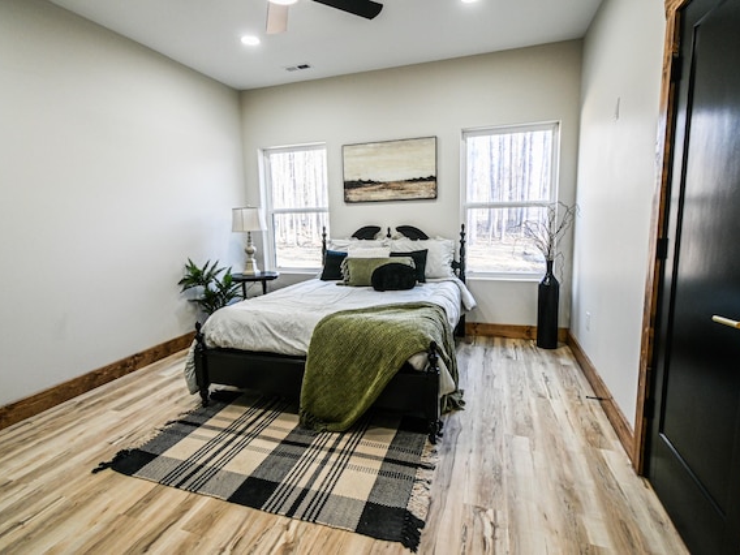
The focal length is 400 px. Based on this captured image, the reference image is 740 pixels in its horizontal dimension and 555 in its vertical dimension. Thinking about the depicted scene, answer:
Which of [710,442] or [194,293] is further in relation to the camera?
[194,293]

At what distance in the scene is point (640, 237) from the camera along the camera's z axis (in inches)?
83.3

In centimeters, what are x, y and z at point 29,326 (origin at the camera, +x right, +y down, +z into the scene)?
(-232, 33, 264)

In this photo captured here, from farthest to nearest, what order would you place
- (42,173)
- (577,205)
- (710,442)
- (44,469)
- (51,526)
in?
1. (577,205)
2. (42,173)
3. (44,469)
4. (51,526)
5. (710,442)

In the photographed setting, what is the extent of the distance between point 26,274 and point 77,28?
189 centimetres

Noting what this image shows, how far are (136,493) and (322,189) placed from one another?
12.0 ft

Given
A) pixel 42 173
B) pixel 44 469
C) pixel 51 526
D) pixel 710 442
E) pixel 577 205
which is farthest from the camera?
pixel 577 205

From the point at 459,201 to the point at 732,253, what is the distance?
10.0 feet

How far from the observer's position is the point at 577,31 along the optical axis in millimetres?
3582

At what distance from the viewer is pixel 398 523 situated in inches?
65.6

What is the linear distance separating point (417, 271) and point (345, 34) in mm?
2171

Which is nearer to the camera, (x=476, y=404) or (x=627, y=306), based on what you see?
(x=627, y=306)

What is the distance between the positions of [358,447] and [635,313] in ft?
5.43

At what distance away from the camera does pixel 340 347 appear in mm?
2357

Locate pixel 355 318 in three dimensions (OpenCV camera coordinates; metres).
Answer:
(-0.09, 0.25, 2.44)

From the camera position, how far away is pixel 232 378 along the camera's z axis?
2661mm

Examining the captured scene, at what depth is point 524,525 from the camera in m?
1.65

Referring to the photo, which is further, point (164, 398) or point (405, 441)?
point (164, 398)

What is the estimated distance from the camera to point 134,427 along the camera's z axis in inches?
97.1

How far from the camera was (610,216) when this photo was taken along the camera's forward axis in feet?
8.88

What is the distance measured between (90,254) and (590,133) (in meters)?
4.14

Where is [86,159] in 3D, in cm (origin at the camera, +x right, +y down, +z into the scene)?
(-220, -91, 301)

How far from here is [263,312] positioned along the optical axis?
2.64 m
